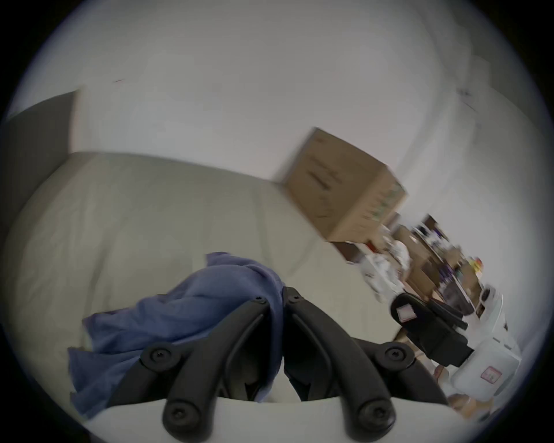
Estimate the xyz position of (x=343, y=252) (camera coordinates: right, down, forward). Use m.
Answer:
(0.360, 0.164, 0.837)

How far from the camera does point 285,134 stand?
0.951 metres

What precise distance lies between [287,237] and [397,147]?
1.690 meters

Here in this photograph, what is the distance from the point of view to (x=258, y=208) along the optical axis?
2.517 ft

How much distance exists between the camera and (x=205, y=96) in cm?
61.7

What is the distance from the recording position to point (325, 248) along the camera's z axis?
78.1 cm

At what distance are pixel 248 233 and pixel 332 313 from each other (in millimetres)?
412

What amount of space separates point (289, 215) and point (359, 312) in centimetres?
57.1

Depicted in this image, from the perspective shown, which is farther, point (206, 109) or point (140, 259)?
point (206, 109)

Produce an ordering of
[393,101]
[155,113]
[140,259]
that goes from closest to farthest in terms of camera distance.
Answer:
[140,259]
[155,113]
[393,101]

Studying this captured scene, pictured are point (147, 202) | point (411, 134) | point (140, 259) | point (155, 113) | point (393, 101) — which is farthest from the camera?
point (411, 134)

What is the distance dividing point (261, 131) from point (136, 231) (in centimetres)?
83.1

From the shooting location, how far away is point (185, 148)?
29.92 inches

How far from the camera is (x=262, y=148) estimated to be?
96.2cm

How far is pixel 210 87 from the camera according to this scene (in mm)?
594

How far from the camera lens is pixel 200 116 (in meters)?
0.682

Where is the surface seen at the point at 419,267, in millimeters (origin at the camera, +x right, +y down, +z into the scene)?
(1313, 421, 1106)

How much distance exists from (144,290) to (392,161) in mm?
2183

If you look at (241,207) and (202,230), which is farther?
(241,207)

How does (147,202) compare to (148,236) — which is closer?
(148,236)

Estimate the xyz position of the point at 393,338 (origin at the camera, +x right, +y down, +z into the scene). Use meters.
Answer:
(0.497, 0.500, 0.468)

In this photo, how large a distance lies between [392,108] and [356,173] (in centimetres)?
106.7

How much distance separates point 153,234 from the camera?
38.1 cm
